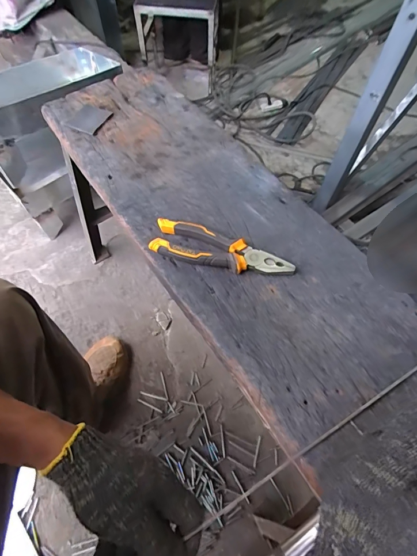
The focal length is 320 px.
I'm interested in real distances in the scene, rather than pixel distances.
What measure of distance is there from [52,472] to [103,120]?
21.78 inches

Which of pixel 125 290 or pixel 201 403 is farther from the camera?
pixel 125 290

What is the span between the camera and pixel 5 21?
1.290 meters

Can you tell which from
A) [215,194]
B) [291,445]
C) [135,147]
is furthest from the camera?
[135,147]

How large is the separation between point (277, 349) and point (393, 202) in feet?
3.347

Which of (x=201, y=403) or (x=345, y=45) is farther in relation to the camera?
(x=345, y=45)

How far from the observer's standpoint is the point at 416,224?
110.0 cm

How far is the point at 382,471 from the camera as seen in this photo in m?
0.210

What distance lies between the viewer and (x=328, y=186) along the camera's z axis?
41.31 inches

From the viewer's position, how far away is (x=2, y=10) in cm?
122.3

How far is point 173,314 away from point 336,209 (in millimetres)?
681

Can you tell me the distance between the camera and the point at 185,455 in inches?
27.17

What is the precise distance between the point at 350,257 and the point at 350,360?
0.139 meters

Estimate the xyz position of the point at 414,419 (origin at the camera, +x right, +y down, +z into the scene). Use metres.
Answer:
(0.143, 0.098, 0.224)

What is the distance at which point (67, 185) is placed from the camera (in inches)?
33.31

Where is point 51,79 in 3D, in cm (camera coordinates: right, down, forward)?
(-44.8, -56.8, 92.1)

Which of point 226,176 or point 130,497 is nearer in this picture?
point 130,497

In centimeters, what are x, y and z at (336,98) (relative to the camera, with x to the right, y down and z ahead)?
(69.0, -96.9, 173.8)

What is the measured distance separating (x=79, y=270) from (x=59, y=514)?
22.34 inches

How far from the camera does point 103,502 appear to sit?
0.262 metres

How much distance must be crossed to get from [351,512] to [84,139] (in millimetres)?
615

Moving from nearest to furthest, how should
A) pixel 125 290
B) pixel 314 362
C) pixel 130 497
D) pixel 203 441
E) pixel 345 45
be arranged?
pixel 130 497, pixel 314 362, pixel 203 441, pixel 125 290, pixel 345 45

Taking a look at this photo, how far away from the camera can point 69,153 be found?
0.575m
